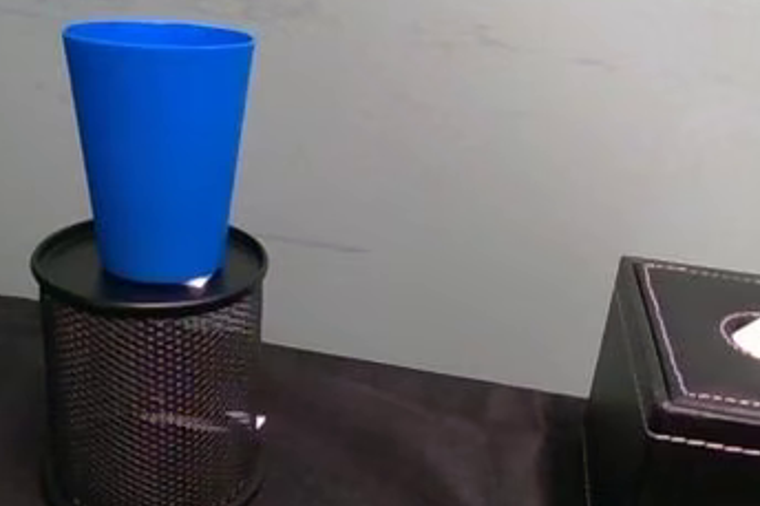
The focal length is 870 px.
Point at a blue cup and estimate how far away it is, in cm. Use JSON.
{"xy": [160, 87], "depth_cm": 26.4}
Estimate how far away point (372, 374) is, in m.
0.442
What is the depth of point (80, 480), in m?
0.319
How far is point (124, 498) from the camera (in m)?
0.315
